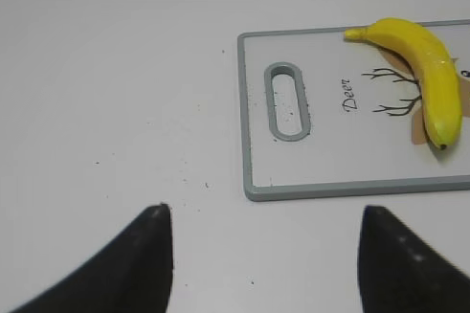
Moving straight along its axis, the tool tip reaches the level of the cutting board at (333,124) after 33.7 cm.
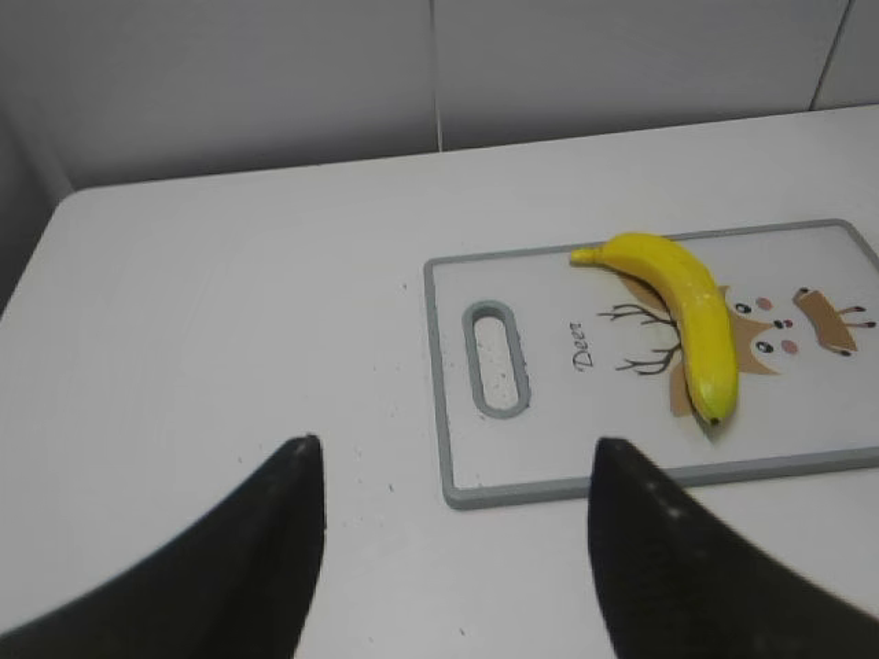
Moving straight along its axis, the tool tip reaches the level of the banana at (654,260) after 41.0 cm.
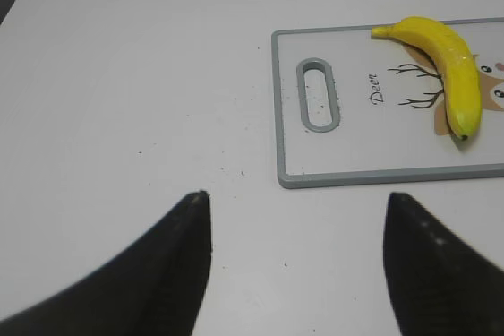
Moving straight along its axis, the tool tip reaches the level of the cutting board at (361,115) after 33.9 cm.
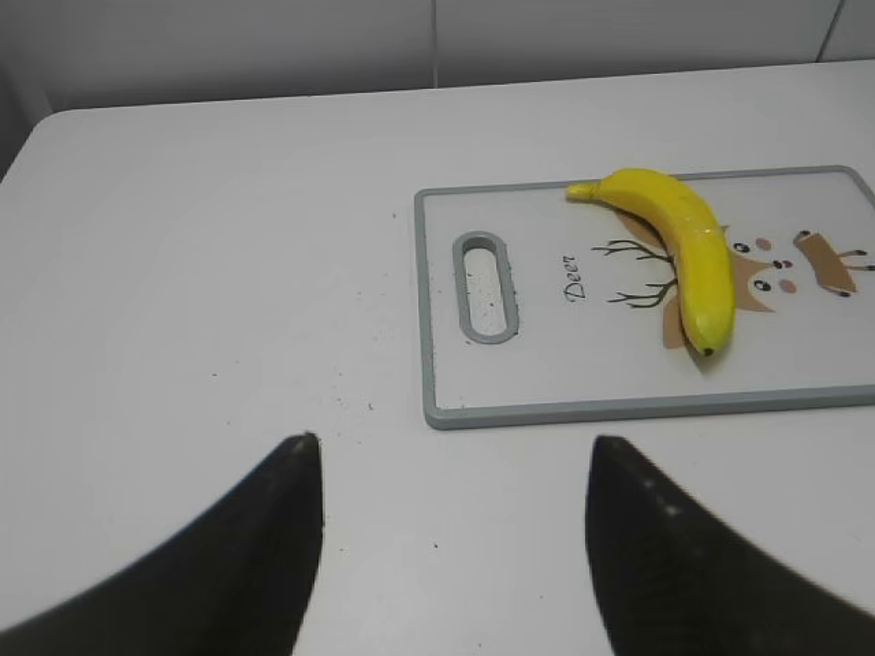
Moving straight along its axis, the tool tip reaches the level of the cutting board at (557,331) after 32.8 cm.
